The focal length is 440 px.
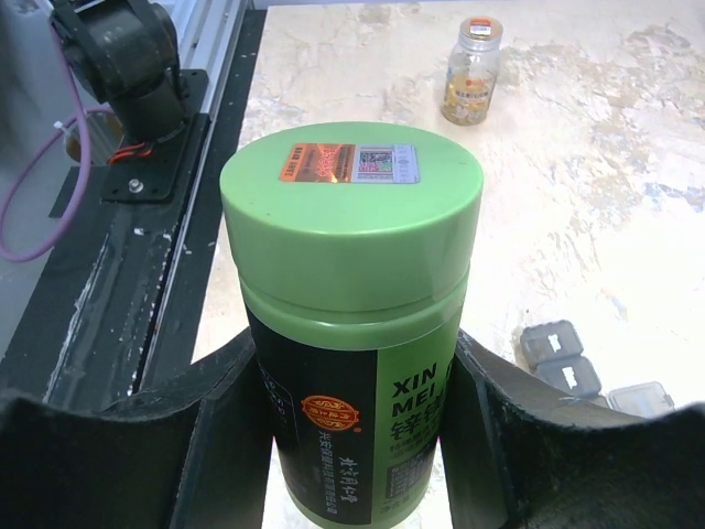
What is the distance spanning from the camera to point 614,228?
1.292ft

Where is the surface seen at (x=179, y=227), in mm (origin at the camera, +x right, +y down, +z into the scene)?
(-174, -42, 413)

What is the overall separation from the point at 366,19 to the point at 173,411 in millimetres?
628

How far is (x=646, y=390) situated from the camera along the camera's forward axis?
29.9 cm

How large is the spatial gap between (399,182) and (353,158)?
0.014 meters

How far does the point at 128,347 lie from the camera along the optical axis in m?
0.350

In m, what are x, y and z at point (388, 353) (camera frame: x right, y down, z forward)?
(0.005, 0.015, 0.081)

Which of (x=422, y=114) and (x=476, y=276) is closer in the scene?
(x=476, y=276)

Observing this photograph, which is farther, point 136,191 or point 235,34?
point 235,34

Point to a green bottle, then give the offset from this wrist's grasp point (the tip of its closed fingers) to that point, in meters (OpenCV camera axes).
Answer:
(353, 320), offset (0.000, -0.010, -0.075)

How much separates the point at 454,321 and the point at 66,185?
0.478 m

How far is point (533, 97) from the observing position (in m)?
0.487

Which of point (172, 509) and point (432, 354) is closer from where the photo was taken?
point (172, 509)

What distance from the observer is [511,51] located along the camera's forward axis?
0.532 m

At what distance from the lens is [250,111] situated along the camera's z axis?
0.493 m

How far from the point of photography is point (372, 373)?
0.083 metres

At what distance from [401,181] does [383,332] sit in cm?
2.7

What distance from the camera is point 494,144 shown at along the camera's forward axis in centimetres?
45.2
